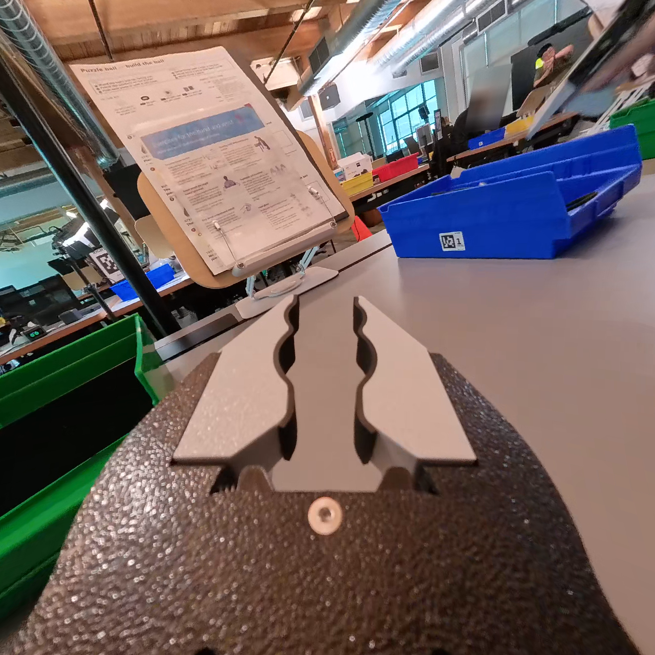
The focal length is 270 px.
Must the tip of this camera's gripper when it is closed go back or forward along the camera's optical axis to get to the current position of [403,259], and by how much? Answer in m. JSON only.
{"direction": "forward", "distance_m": 0.381}

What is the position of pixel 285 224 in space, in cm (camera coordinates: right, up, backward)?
(-7.6, 18.6, -49.6)

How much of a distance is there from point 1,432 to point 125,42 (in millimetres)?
5778

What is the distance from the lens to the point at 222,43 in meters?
4.348

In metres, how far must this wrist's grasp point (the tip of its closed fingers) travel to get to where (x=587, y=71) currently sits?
0.399

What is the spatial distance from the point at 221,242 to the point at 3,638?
1.454 ft

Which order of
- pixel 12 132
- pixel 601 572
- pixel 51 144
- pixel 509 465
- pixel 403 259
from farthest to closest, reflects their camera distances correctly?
pixel 12 132, pixel 51 144, pixel 403 259, pixel 601 572, pixel 509 465

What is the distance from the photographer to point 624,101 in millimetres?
841

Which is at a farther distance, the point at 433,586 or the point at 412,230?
the point at 412,230

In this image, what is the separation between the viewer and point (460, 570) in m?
0.044

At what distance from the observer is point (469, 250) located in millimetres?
417

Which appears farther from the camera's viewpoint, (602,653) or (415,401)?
(415,401)

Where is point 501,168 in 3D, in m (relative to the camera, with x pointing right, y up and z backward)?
(0.316, 0.289, -0.500)

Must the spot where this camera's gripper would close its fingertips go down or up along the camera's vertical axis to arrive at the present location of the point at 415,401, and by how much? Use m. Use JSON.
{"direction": "down", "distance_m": 0.035}

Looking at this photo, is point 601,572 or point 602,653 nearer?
point 602,653

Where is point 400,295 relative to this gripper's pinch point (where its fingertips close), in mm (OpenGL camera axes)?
(105, 31, -243)

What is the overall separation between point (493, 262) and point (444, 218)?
0.097 metres

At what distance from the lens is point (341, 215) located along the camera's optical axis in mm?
539

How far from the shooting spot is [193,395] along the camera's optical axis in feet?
0.260

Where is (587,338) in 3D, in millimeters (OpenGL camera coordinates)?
(203, -9, -214)

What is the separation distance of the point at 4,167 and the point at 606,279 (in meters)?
7.506

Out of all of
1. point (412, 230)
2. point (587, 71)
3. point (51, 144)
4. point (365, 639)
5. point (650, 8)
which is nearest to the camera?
point (365, 639)

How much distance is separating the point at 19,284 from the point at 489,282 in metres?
6.147

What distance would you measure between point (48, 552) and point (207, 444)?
0.213m

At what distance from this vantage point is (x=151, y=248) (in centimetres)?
151.7

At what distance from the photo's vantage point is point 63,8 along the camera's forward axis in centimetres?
278.8

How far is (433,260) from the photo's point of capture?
0.475m
